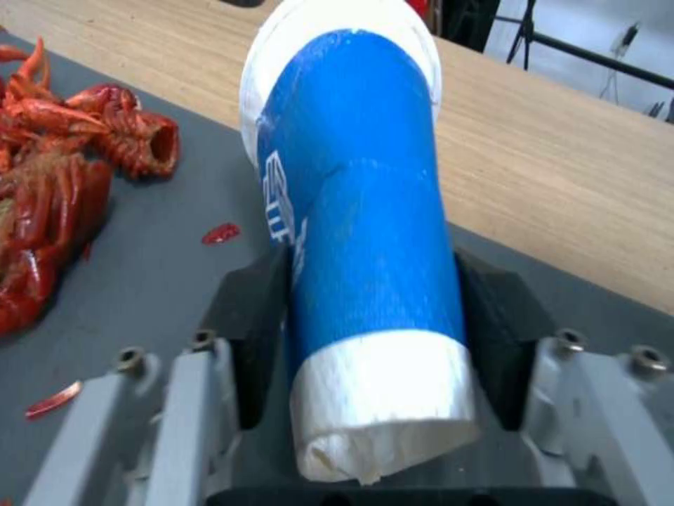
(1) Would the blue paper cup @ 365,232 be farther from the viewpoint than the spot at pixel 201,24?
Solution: Nope.
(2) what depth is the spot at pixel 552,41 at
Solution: Approx. 77.9 in.
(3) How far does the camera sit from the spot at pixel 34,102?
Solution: Approx. 6.2 in.
